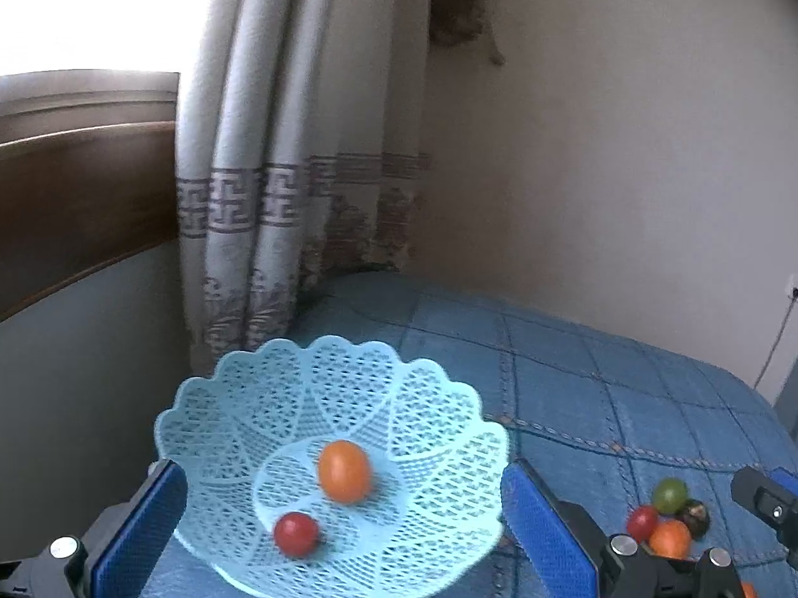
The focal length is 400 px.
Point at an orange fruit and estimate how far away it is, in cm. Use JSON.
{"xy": [343, 467], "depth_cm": 23.3}
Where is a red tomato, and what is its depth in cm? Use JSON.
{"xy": [297, 533], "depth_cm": 20.4}
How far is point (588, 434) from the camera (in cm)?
32.2
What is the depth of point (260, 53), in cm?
21.4
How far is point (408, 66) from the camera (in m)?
0.58
